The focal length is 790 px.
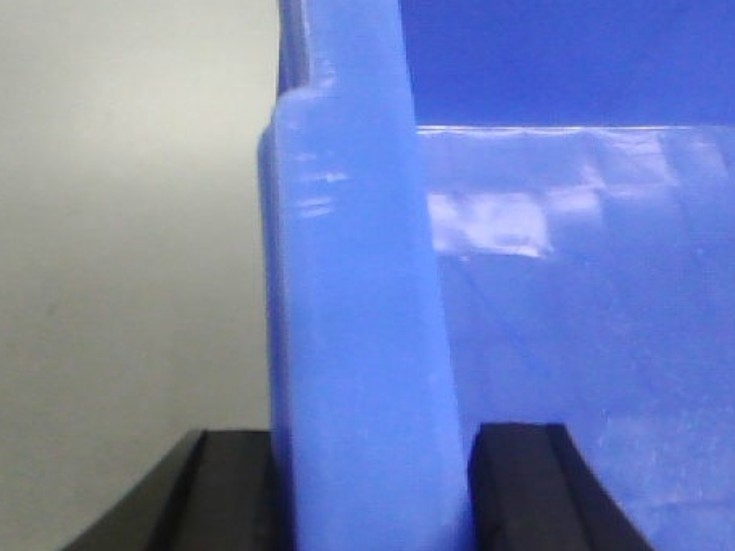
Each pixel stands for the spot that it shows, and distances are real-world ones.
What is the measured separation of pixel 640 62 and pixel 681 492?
0.154 m

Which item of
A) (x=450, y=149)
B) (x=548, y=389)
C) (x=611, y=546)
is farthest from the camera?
(x=450, y=149)

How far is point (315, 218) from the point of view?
3.71 inches

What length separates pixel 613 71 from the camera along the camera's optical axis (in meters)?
0.290

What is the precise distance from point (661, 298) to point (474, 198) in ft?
0.263

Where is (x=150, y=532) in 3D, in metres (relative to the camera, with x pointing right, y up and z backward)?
(-0.022, -0.026, -0.081)

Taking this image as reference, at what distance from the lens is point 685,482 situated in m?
0.287

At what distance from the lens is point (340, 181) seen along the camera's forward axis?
9.6 centimetres

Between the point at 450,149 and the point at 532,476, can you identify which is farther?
the point at 450,149

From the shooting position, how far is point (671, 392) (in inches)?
11.16

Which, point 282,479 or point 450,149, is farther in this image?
point 450,149

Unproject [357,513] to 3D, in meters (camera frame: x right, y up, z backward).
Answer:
(-0.001, -0.025, -0.085)

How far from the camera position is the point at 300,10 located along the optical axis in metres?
0.105

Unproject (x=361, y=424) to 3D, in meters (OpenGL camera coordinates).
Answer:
(-0.001, -0.016, -0.088)

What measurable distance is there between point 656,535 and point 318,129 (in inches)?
10.02

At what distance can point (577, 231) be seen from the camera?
12.27 inches

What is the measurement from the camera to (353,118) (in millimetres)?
99

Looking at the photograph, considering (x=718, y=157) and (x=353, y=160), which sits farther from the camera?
(x=718, y=157)

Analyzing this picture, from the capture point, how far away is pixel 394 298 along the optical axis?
92 mm

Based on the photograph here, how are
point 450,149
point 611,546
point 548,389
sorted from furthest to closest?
point 450,149, point 548,389, point 611,546

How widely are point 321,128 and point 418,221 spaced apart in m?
0.017

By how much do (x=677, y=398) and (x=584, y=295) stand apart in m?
0.047

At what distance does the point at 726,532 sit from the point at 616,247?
0.108 m
